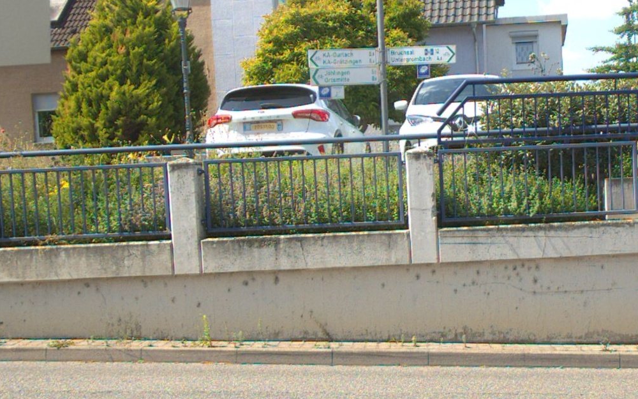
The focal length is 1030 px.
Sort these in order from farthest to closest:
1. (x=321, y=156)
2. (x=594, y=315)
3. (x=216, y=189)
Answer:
1. (x=321, y=156)
2. (x=216, y=189)
3. (x=594, y=315)

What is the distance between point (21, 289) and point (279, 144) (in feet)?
10.4

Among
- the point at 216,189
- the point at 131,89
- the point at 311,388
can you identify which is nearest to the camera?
the point at 311,388

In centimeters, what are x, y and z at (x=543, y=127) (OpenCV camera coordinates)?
(251, -77, 1140)

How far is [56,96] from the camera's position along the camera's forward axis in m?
33.5

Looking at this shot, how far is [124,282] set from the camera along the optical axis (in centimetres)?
1151

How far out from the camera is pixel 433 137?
37.3ft

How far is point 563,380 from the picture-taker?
375 inches

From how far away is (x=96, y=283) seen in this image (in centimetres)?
1155

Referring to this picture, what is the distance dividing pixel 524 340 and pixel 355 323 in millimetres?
1854

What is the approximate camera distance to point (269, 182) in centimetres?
1220

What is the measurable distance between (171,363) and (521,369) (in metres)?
3.60

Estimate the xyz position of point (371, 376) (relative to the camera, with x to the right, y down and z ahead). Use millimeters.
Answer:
(502, 1614, 9830)

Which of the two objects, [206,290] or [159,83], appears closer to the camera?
[206,290]

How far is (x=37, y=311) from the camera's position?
1163 centimetres

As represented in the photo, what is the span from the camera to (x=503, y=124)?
1152 cm

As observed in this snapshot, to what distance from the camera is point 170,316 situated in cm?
1145

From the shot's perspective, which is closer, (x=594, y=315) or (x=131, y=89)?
(x=594, y=315)

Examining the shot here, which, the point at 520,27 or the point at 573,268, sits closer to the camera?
the point at 573,268

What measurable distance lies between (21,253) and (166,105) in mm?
16348

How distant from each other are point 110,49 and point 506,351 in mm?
19617

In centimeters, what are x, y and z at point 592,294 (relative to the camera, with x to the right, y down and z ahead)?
(295, 98, 1090)

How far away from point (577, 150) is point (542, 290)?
167 cm
